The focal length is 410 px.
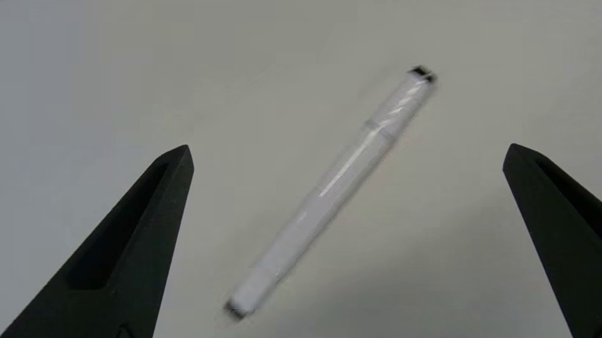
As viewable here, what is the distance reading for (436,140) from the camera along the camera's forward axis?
207mm

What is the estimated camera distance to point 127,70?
0.250m

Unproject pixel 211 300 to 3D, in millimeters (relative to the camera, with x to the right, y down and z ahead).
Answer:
(-48, 71, 225)

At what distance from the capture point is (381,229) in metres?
0.209

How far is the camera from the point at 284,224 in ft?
0.723

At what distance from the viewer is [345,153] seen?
21.7 centimetres

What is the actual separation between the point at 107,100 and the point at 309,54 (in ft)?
0.406

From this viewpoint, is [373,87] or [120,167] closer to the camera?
[373,87]

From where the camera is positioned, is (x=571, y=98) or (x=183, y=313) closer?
(x=571, y=98)

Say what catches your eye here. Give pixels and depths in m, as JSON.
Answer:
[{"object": "black marker", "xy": [333, 187], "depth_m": 0.216}]

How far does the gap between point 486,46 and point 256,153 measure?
0.433 ft

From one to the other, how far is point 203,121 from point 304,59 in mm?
66

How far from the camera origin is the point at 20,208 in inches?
10.14

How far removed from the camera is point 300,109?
0.737ft

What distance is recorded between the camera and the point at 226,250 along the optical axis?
226mm

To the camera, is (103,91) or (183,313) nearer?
(183,313)

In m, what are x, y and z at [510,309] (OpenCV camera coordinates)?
(0.101, 0.068, 0.191)

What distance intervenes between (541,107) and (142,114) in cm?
21.5
